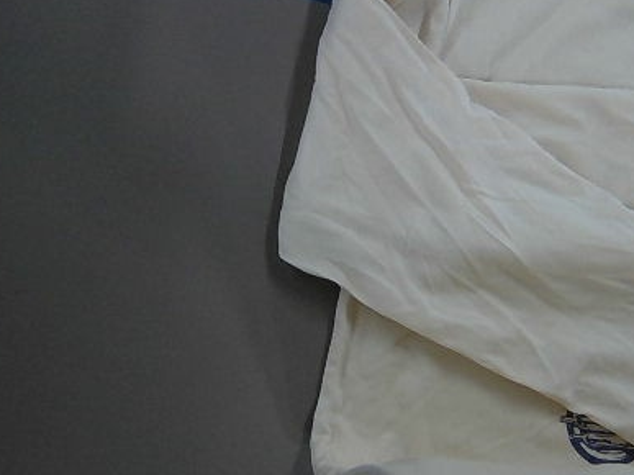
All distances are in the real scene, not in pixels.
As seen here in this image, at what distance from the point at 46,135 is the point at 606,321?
0.961ft

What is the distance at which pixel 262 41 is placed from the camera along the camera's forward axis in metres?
0.384

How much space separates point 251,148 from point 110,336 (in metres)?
0.112

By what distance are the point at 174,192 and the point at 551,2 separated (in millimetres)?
220

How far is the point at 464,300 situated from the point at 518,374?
0.154 ft

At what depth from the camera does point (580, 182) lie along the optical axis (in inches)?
15.38

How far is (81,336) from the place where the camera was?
1.217ft

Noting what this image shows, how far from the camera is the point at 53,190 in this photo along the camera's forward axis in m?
0.372

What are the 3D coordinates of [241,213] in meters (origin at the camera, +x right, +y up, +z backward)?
(-0.037, 0.012, -0.380)

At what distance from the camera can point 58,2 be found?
1.232ft

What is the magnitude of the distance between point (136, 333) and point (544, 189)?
215 millimetres

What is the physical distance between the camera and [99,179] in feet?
1.228

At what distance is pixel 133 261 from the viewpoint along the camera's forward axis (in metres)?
0.374

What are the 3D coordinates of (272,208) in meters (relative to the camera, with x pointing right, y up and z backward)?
(-0.022, 0.014, -0.381)

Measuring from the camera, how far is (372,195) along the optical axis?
0.378 m

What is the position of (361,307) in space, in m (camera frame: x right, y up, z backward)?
(0.022, -0.035, -0.380)

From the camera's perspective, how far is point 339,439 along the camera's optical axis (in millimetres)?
376

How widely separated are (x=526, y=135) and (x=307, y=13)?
129 mm
